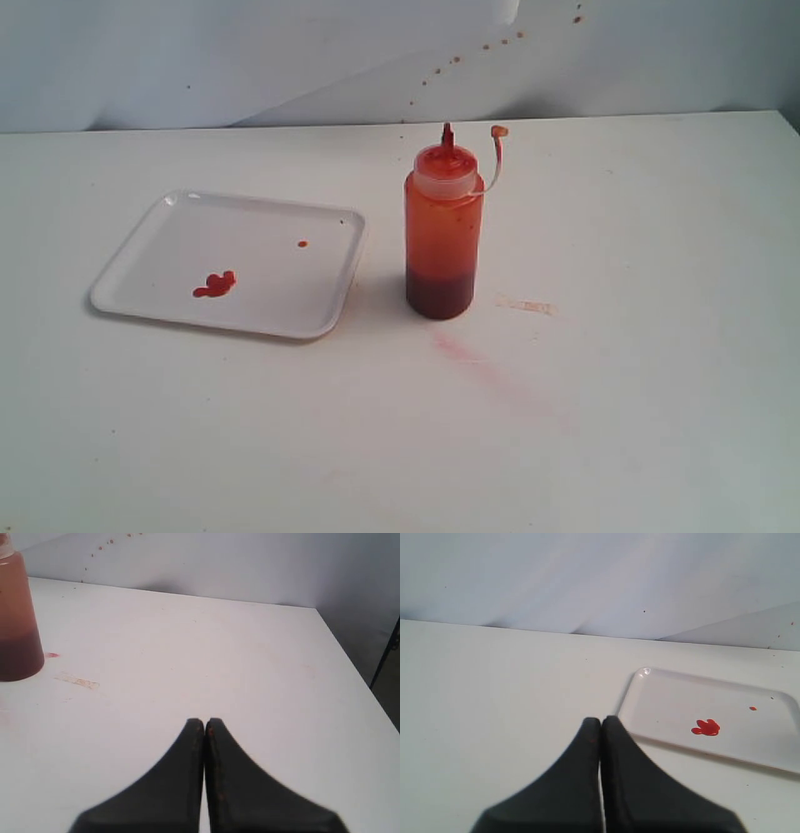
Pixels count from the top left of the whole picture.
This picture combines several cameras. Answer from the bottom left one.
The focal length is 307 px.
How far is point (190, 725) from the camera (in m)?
0.109
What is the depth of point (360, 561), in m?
0.651
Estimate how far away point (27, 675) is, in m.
0.413
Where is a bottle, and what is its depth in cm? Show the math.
Pixel: (16, 627)
Opposite edges: (22, 556), (22, 679)
Size in the image = 679 - 556 = 123 px
Physical size ≈ 15.4 cm
Depth = focal length · physical size / size in the image = 307 · 15.4 / 123 = 38.4 cm
